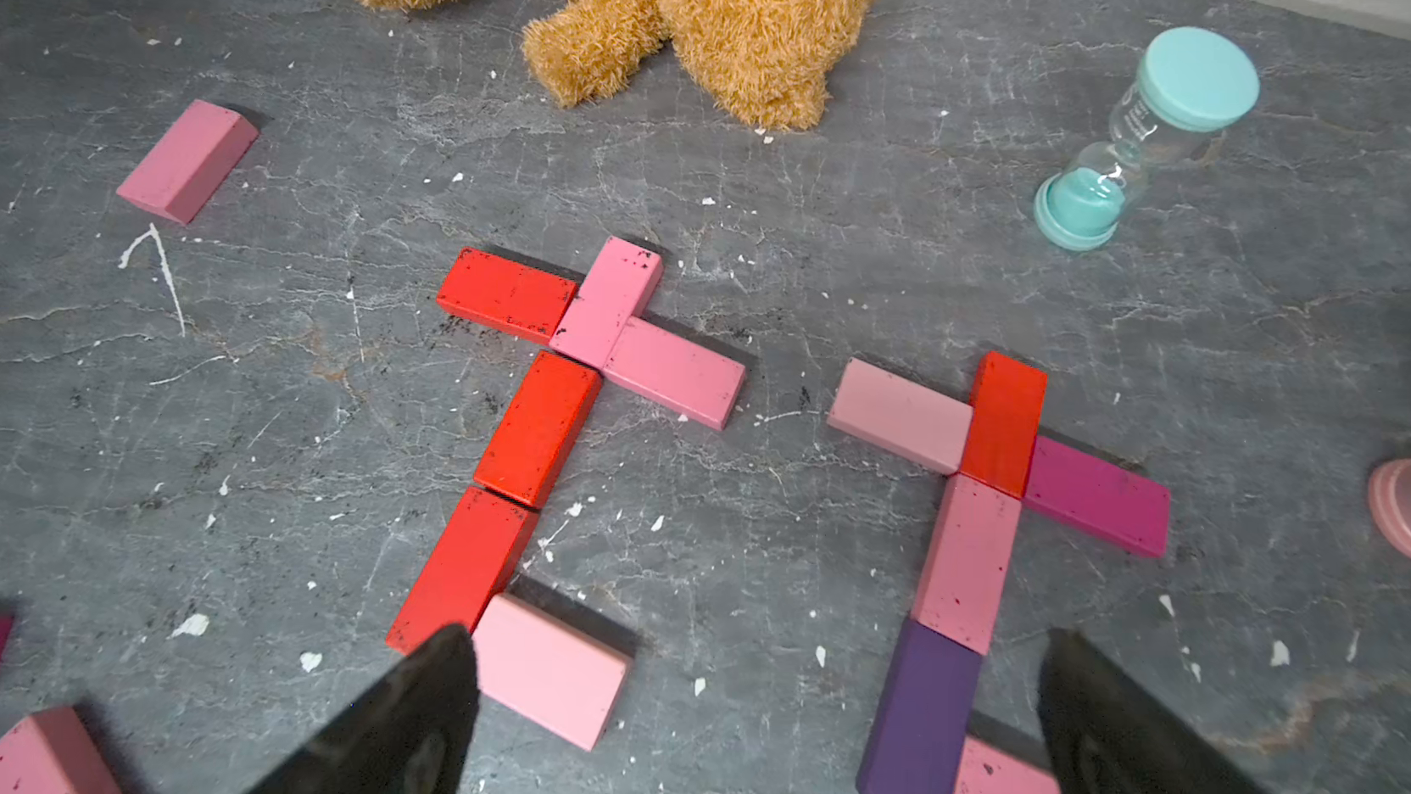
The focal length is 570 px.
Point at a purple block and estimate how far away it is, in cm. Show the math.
Pixel: (917, 735)
Endpoints: (876, 715), (964, 740)
Span in the image = √((964 − 876)² + (740 − 715)²) = 91 px
Physical span ≈ 3.3 cm
Depth = focal length × physical span ÷ span in the image = 570 × 3.3 ÷ 91 = 20.7 cm
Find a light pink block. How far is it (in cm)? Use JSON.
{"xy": [550, 672], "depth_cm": 21.7}
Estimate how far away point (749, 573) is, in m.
0.245
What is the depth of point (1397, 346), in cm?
29.3
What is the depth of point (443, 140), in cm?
31.9
